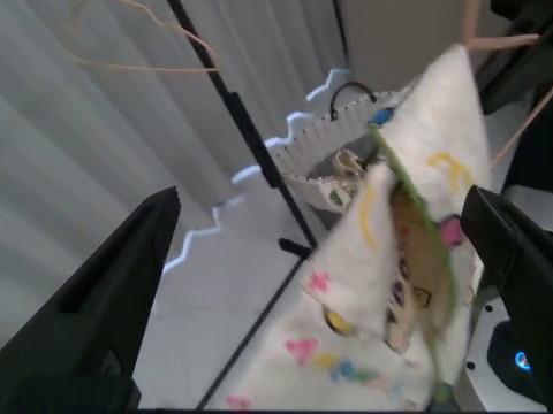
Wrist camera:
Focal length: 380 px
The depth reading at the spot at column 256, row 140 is 36.5 in.
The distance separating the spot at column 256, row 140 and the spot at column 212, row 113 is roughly 27.3 in.
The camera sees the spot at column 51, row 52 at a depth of 42.7 in.
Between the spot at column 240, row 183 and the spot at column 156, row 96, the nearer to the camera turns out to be the spot at column 156, row 96.
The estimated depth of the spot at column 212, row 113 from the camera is 61.0 in.
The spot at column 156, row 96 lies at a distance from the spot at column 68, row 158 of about 14.1 in.
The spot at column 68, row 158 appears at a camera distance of 47.1 in.
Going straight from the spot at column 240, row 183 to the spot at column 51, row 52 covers 35.5 in.
